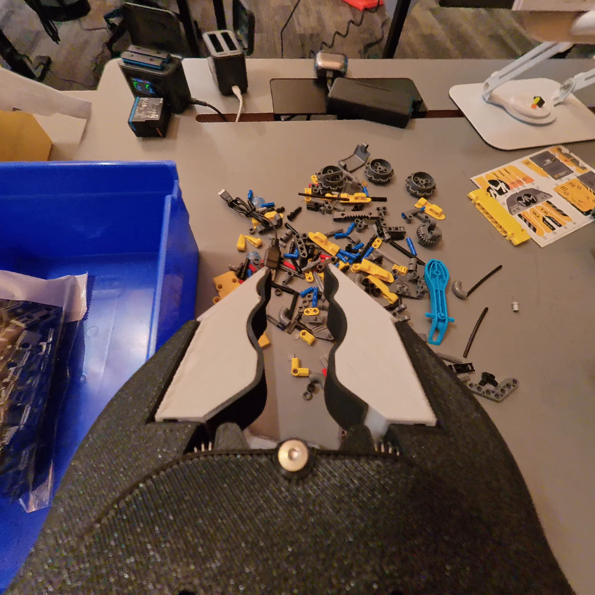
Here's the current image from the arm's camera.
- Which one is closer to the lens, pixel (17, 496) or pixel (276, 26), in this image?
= pixel (17, 496)
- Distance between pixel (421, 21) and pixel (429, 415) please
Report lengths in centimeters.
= 338.2
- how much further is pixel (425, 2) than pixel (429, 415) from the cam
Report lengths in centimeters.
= 226.2
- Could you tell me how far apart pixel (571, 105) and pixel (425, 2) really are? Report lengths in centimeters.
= 315.7
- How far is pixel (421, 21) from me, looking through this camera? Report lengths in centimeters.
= 216.9
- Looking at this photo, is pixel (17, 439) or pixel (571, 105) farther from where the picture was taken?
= pixel (571, 105)
